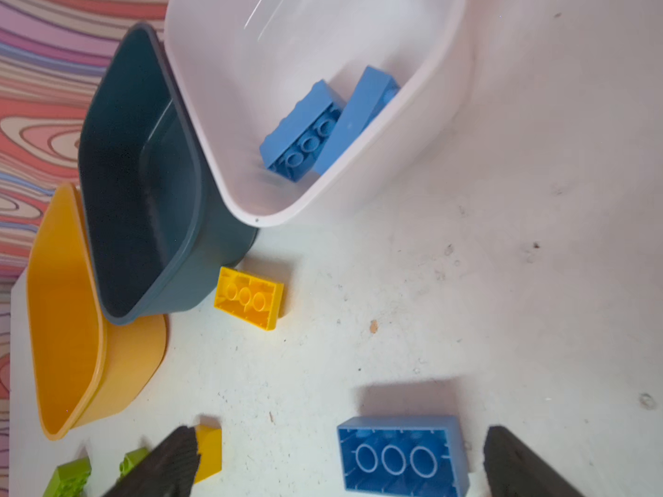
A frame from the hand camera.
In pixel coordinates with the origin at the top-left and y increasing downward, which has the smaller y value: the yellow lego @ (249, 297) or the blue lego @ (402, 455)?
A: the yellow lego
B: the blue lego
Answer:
A
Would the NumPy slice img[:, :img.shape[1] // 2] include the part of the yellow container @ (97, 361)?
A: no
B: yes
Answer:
B
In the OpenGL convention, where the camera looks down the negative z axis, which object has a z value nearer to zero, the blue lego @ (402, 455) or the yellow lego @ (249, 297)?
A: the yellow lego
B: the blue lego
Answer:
B
